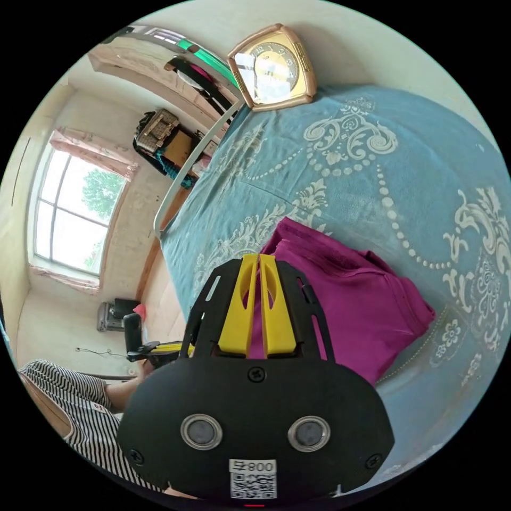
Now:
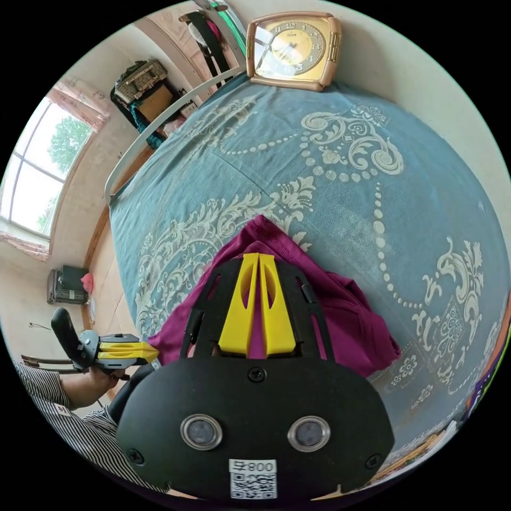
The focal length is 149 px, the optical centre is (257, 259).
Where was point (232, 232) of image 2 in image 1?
[267, 238]
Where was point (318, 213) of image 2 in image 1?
[332, 206]
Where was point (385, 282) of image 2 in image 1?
[406, 249]
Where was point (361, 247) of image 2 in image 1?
[375, 224]
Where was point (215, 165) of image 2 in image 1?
[245, 191]
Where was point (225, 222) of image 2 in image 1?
[261, 232]
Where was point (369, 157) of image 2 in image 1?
[365, 145]
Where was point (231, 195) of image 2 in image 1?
[262, 210]
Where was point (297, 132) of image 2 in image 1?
[303, 146]
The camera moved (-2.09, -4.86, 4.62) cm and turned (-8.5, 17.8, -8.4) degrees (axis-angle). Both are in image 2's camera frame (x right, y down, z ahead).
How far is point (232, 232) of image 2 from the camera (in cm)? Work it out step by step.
In image 1: (267, 238)
Lens distortion: small
With the camera's turn undone = (267, 238) rotated by (8.5, -17.8, 8.4) degrees = (225, 212)
Shift in y = 212 - 232 = -20 px
Pixels from centre = 212 - 259 = -47 px
Depth = (focal length * move down - pixels from centre * move ahead) / shift = (149 * (-4.86) - (-47) * 4.62) / (-20) = (-724.14 - (-217.14)) / (-20) = -507 / (-20) = 25.4 cm
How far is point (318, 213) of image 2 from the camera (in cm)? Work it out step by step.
In image 1: (332, 206)
Lens distortion: too large to triangulate
Depth by eye ~ 22.2 cm
